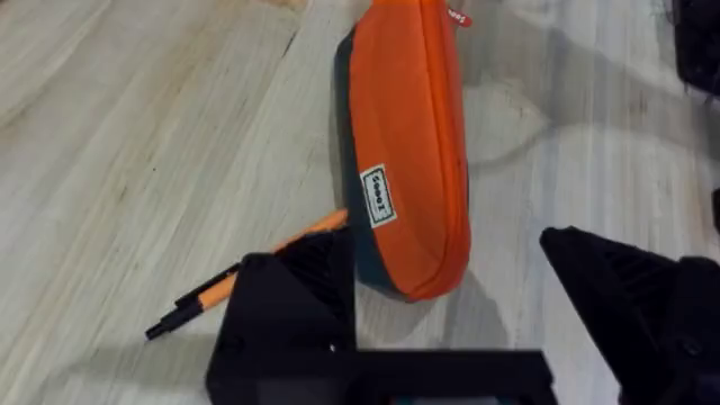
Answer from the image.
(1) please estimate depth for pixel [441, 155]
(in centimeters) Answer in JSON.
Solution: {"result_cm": 21.5}
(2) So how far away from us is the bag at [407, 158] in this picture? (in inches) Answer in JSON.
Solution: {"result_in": 9.0}
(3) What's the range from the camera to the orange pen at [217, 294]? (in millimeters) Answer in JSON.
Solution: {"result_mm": 250}
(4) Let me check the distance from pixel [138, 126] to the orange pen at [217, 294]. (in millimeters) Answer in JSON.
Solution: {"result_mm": 133}
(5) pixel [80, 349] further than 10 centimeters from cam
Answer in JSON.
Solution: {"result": true}
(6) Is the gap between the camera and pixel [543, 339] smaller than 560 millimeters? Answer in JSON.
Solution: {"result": true}
